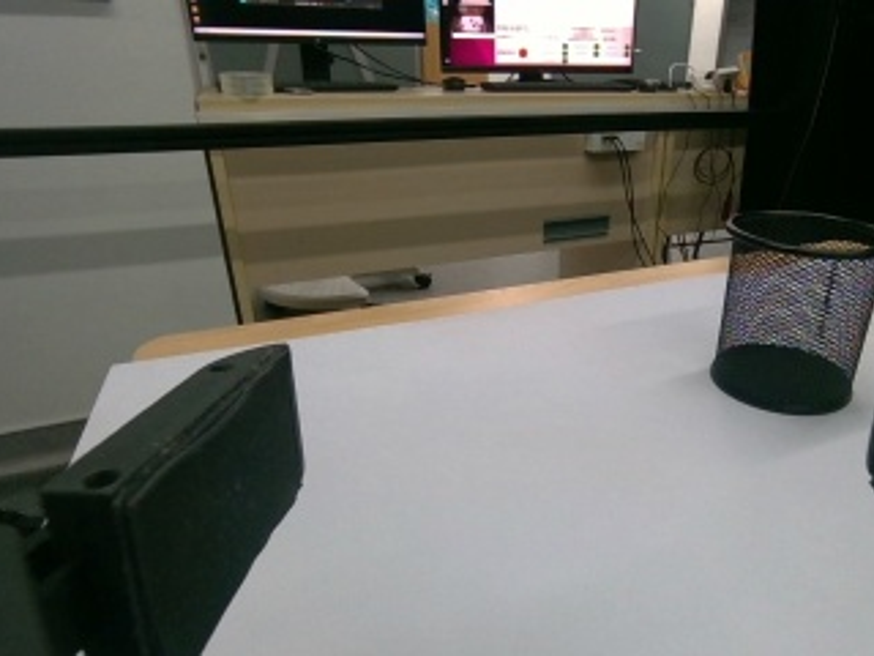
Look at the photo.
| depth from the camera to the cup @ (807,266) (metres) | 0.301 |
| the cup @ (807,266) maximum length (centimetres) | 12.4 |
